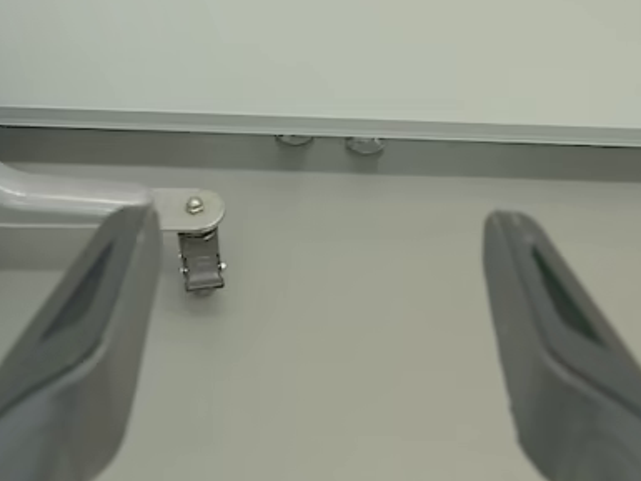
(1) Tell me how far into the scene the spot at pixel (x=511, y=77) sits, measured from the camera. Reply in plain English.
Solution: The depth of the spot at pixel (x=511, y=77) is 745 millimeters.
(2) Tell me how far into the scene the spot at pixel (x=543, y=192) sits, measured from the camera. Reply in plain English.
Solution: The depth of the spot at pixel (x=543, y=192) is 840 millimeters.
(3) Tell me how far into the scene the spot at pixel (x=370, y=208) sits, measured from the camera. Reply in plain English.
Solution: The depth of the spot at pixel (x=370, y=208) is 818 millimeters.
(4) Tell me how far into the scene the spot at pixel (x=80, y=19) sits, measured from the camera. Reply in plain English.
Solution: The depth of the spot at pixel (x=80, y=19) is 708 millimeters.
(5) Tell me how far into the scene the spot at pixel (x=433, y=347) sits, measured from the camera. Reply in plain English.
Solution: The depth of the spot at pixel (x=433, y=347) is 689 millimeters.
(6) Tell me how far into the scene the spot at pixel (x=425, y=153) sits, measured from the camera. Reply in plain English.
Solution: The depth of the spot at pixel (x=425, y=153) is 887 millimeters.
